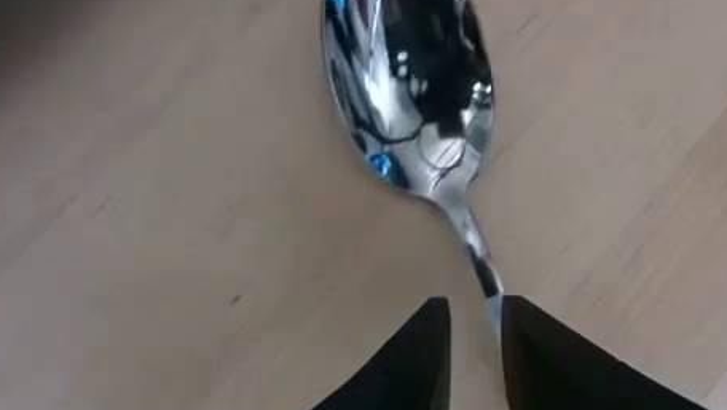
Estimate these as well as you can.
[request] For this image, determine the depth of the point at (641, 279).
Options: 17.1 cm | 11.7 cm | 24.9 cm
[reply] 11.7 cm
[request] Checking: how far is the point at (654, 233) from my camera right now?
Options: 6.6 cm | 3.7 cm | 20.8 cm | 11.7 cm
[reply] 11.7 cm
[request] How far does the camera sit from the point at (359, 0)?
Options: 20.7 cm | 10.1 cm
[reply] 10.1 cm
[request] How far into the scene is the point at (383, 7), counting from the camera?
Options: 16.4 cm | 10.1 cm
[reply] 10.1 cm
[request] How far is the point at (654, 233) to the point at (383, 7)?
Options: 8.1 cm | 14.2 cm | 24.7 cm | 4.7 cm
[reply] 8.1 cm
